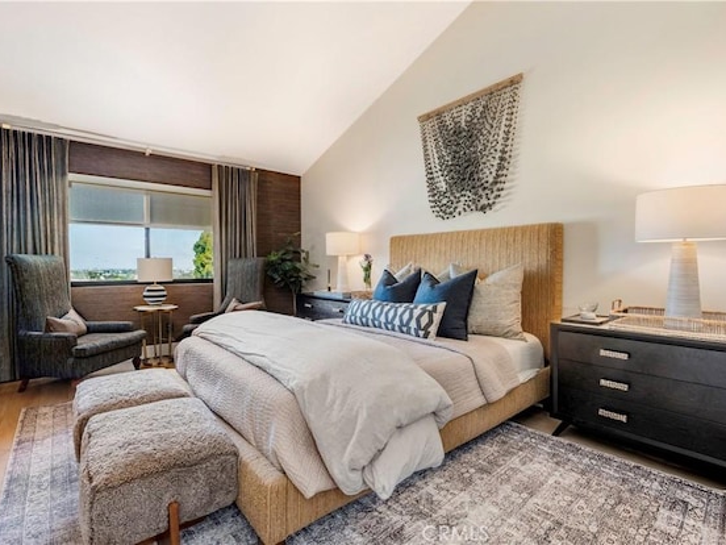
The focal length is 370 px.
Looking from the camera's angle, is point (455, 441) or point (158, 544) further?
point (455, 441)

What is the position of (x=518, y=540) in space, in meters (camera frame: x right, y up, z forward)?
(0.61, -1.06, 1.47)

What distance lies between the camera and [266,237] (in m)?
5.21

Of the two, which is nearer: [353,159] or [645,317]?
[645,317]

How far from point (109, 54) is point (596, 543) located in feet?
13.9

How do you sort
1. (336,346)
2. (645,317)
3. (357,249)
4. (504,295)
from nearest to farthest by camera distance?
(336,346), (645,317), (504,295), (357,249)

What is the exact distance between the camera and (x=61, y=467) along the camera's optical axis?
1958 millimetres

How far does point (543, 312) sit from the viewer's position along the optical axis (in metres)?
2.84

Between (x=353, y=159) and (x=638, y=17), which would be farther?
(x=353, y=159)

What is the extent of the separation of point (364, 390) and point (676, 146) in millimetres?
2427

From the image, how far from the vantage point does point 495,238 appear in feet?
10.2

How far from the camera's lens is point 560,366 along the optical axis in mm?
2363

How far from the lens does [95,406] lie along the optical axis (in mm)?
1698

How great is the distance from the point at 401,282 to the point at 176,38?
2642 mm

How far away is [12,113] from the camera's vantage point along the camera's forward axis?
326 centimetres

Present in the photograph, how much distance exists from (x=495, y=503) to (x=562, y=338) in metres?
1.12

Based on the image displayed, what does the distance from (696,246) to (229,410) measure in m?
2.75

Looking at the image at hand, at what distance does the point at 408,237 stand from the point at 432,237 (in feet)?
1.01

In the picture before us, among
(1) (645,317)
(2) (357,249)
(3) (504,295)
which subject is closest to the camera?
(1) (645,317)

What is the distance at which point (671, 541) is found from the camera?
148cm

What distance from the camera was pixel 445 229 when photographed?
11.7ft

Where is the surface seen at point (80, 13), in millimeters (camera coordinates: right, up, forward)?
(-1965, 1799, 2496)

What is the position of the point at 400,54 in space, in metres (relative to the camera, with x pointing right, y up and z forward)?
(0.37, 2.16, 3.66)
